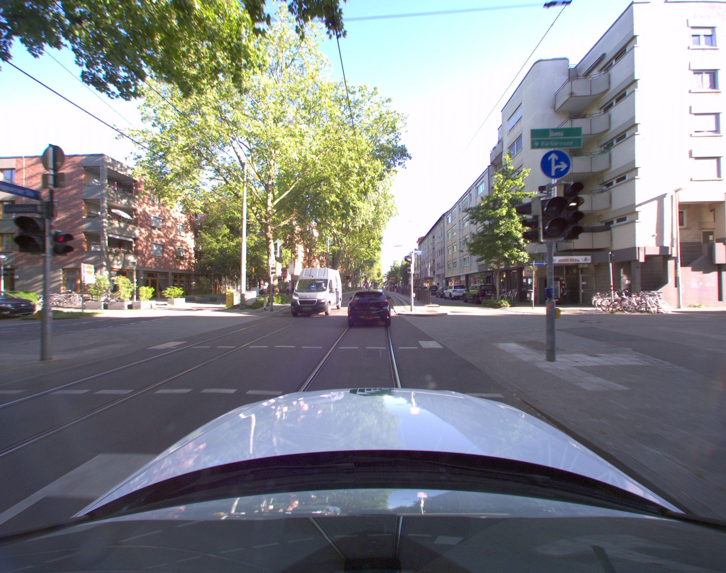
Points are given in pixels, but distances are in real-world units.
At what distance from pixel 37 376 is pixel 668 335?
1483 cm

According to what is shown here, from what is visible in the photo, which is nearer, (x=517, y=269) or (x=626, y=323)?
(x=626, y=323)

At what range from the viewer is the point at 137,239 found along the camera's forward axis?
28.6 metres

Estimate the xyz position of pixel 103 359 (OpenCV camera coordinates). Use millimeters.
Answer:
(-5813, 1627, 5958)

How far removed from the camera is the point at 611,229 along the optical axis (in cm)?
1860

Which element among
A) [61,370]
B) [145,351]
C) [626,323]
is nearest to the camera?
[61,370]

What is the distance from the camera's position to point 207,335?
29.2 feet

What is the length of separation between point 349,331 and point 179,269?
34439 millimetres

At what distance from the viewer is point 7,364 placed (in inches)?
221

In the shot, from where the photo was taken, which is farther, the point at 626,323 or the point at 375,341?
the point at 626,323

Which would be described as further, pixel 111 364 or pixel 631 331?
pixel 631 331

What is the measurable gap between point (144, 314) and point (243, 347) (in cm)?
1383

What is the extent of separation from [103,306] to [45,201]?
1744 centimetres

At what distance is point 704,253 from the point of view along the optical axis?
16961 millimetres

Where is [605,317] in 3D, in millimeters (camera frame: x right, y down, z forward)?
(10676, 1449, 12185)

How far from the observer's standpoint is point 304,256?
7133 centimetres

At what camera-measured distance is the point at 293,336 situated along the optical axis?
8329mm

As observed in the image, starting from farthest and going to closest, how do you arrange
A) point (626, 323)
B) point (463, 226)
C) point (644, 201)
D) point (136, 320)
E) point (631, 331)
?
point (463, 226) > point (644, 201) > point (136, 320) > point (626, 323) > point (631, 331)

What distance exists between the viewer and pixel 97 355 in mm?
6364

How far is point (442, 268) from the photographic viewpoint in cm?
5527

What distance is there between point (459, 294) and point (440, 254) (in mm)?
30932

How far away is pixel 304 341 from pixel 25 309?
19449mm

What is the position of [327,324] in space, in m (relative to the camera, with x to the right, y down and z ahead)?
(-1.67, 1.60, 11.02)
